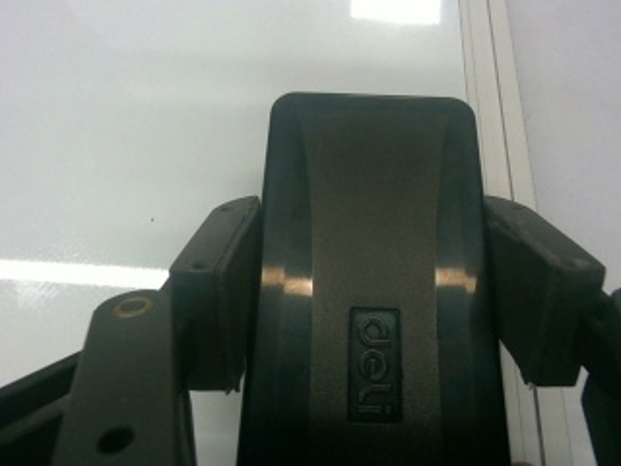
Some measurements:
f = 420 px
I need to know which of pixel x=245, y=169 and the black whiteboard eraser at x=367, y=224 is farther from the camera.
pixel x=245, y=169
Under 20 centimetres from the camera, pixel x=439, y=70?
yes
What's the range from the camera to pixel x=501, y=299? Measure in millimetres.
~80 millimetres
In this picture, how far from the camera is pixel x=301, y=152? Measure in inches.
~3.5 inches
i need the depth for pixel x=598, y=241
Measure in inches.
~5.1 inches
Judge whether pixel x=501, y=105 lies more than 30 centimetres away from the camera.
no
